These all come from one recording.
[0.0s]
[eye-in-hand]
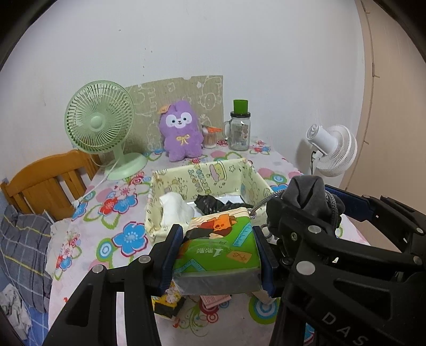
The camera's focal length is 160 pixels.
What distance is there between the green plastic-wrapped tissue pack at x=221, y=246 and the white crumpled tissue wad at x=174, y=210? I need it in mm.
182 mm.
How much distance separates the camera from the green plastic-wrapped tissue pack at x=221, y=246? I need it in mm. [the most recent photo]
97 mm.
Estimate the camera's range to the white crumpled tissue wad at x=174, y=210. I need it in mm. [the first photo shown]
264 mm.
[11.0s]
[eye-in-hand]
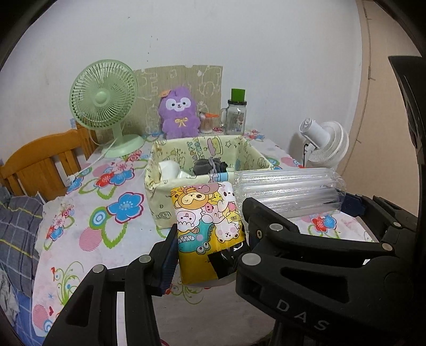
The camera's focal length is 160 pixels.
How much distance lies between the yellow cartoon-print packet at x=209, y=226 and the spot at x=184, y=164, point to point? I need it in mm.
268 mm.
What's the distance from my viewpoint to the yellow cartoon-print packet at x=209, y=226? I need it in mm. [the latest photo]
104 mm.
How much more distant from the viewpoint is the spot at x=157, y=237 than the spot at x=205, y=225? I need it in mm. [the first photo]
65 mm.
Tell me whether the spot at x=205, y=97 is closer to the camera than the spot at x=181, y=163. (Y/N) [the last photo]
N.
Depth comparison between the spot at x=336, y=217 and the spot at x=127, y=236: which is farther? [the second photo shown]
The spot at x=336, y=217.
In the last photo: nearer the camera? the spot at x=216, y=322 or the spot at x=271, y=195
The spot at x=271, y=195.
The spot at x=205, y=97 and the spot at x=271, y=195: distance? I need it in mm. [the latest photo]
624 mm.
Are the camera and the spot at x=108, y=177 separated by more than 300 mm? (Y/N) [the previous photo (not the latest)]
Y.
